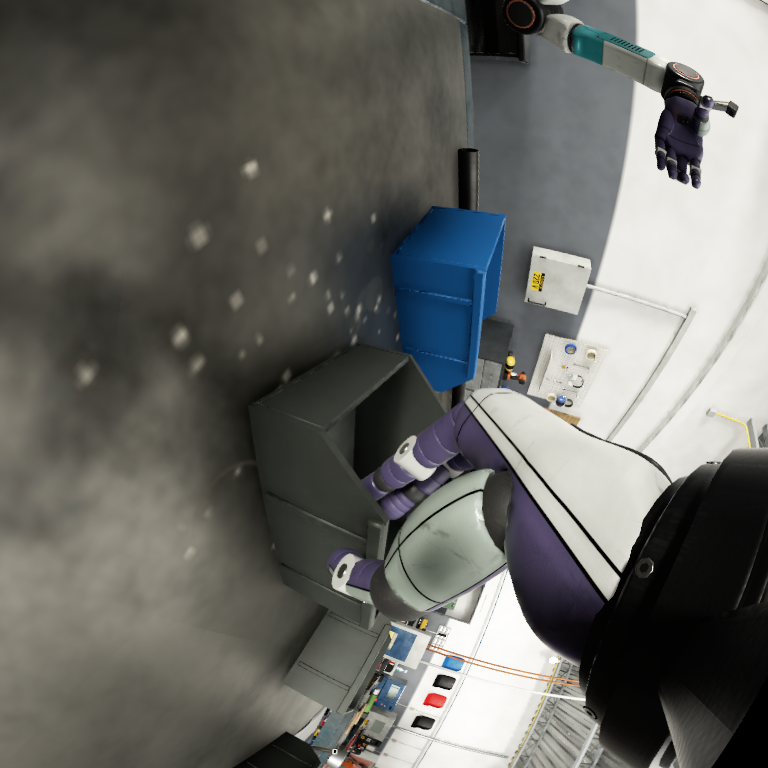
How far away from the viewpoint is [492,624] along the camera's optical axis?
6699mm

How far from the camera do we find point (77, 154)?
53 mm

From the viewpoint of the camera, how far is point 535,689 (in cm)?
534.9

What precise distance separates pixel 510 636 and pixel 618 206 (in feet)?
29.302

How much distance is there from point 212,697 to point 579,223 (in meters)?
2.701

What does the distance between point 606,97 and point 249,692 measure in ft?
8.653

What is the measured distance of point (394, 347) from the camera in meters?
0.335

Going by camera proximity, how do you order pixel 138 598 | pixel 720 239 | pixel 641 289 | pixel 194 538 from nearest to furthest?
pixel 138 598 → pixel 194 538 → pixel 720 239 → pixel 641 289

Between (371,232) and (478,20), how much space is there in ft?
6.922

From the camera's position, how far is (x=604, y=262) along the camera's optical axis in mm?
2053

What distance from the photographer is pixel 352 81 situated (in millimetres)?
150

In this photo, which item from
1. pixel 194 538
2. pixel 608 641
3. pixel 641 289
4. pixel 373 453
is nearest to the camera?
pixel 608 641

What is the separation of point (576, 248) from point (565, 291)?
0.344m

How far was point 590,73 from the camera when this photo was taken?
1.121 m

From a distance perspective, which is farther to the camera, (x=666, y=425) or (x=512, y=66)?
(x=666, y=425)

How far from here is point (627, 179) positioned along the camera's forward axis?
4.988ft

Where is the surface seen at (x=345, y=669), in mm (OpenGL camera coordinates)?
(-44, -328, -294)

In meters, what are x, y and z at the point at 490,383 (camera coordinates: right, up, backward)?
(0.929, 0.004, -2.879)

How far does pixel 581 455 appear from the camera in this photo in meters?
0.063

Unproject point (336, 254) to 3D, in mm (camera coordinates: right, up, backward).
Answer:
(-29, 80, -199)

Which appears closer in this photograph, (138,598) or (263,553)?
(138,598)

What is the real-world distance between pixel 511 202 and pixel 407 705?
970.4 centimetres
